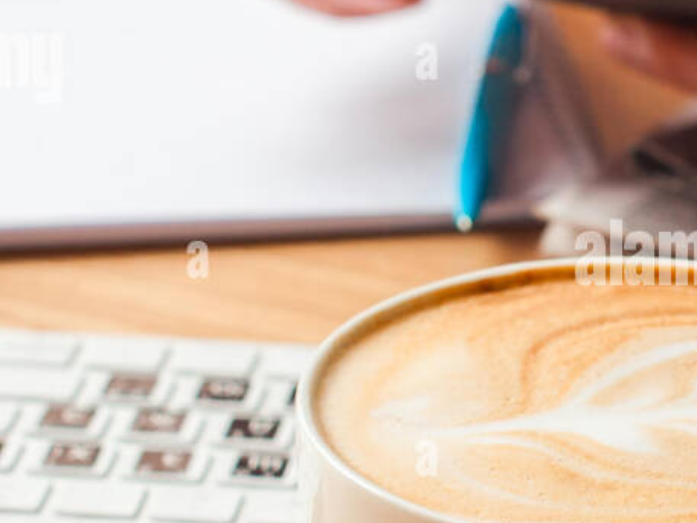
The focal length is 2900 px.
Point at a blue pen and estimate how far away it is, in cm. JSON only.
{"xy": [490, 115], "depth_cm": 78.5}
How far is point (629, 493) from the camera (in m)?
0.503
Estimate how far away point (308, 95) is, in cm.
82.5
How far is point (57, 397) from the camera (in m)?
0.644
